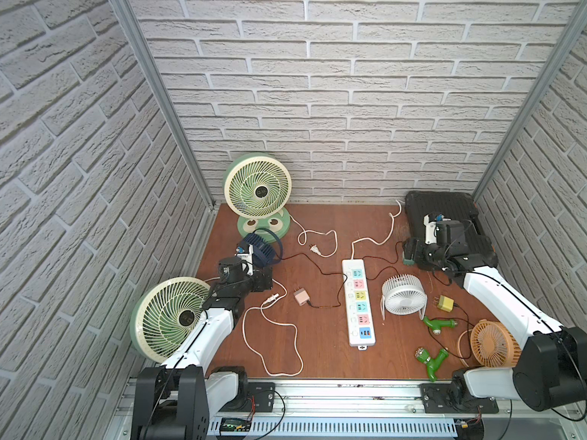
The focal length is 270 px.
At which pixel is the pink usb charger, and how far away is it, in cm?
(301, 295), 92.7 cm
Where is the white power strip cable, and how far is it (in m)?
(395, 216), 1.182 m
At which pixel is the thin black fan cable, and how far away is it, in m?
(293, 256), 1.020 m
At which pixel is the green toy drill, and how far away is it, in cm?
(420, 356), 80.1 cm
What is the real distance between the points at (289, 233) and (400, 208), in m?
0.484
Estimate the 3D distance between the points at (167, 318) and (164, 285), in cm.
9.0
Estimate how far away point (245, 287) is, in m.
0.736
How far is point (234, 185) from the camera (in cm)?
89.4
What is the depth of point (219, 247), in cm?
107.6
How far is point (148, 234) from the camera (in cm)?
85.2
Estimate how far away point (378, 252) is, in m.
1.068
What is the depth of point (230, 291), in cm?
66.8
